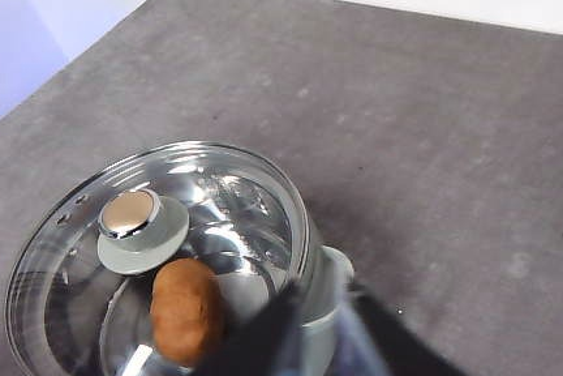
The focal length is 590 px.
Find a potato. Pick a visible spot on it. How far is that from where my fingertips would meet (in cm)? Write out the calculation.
Where the fingertips would meet: pixel (322, 289), depth ≈ 13.4 cm
Potato: pixel (185, 310), depth ≈ 46.4 cm
Forward = object depth − fingertip depth = 46.4 − 13.4 = 33.0 cm
Right of the fingertips ≈ -10.8 cm
Down from the fingertips ≈ 8.0 cm
Distance = √(forward² + right² + down²) = √(33.0² + (-10.8)² + 8.0²) = 35.6 cm
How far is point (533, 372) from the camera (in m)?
0.48
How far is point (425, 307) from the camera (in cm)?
53.8
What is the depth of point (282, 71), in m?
0.83
